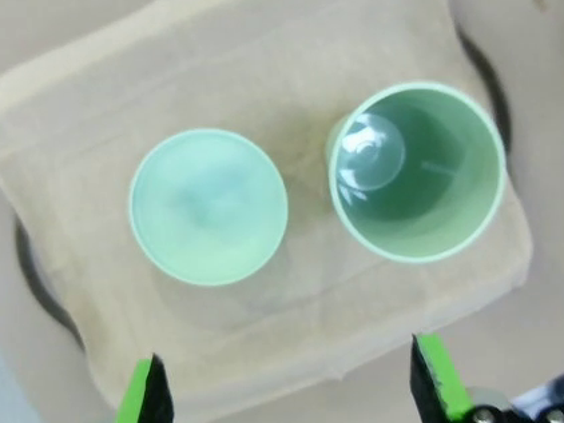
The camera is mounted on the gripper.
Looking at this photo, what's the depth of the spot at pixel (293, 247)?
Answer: About 0.396 metres from the camera.
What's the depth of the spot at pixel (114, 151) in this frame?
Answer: 0.367 metres or so.
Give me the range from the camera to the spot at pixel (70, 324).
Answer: I'd say 0.400 metres.
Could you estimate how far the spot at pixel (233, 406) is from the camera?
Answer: Approximately 0.431 metres.
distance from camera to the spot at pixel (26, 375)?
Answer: Depth: 0.405 metres.
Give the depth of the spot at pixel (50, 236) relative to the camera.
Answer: 0.379 metres or so.
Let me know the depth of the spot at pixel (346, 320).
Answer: The camera is 0.418 metres from the spot at pixel (346, 320).
